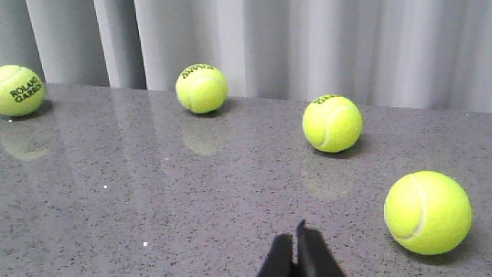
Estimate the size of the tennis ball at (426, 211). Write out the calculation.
True size ≈ 6.5 cm
Opposite edges: (389, 193), (467, 232)
Apparent size = √((467 - 389)² + (232 - 193)²) = 87 px
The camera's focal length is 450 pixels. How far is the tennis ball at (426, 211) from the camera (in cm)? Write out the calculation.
Distance = focal length · true size / apparent size = 450 · 6.5 / 87 = 33.6 cm
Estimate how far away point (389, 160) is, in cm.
50.6
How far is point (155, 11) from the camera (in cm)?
65.1
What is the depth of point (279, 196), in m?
0.441
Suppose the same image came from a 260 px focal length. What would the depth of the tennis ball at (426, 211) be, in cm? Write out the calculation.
Distance = focal length · true size / apparent size = 260 · 6.5 / 87 = 19.4 cm
